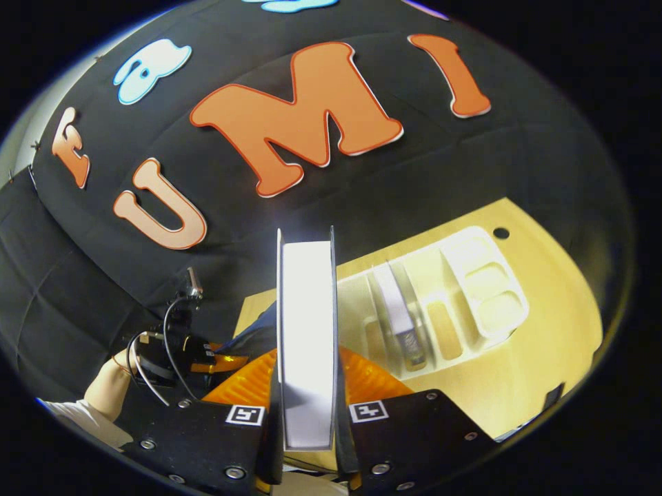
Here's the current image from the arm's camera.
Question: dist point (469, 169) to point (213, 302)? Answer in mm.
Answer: 1004

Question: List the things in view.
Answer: Gripper, white box-like object, white compartment tray, table, black curtain, large letters, person's arm

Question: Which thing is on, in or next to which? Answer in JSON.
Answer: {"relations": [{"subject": "white compartment tray", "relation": "on", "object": "table"}, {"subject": "orange letters", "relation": "on", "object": "black curtain"}, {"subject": "letter M", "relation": "next to", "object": "letter U"}]}

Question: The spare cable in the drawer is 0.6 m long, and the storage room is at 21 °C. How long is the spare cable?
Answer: The spare cable is 0.6 m long.

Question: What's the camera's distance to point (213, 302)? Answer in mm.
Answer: 723

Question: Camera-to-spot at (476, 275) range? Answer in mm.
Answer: 360

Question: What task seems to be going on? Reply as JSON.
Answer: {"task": "using a gripper to handle a white box-like object near a compartment tray"}

